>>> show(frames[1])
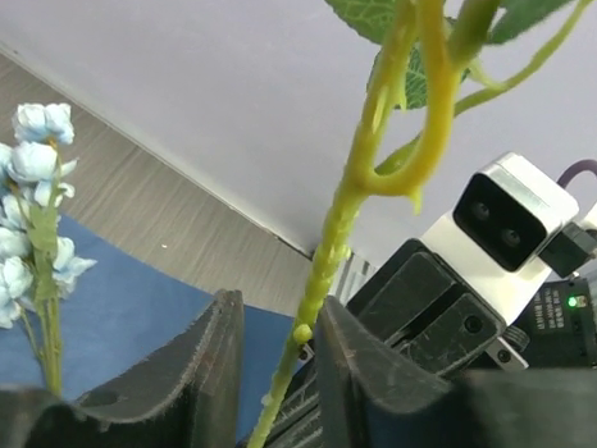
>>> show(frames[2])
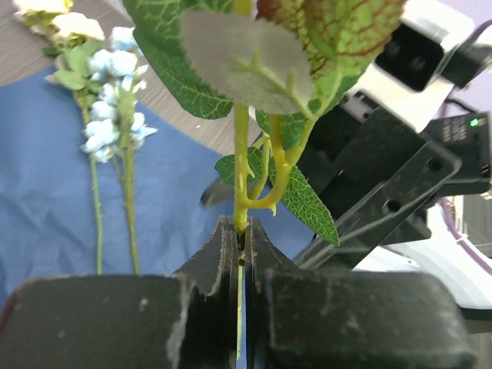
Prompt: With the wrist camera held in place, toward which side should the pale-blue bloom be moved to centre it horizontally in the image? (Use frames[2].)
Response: Right

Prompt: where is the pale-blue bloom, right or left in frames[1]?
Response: Left

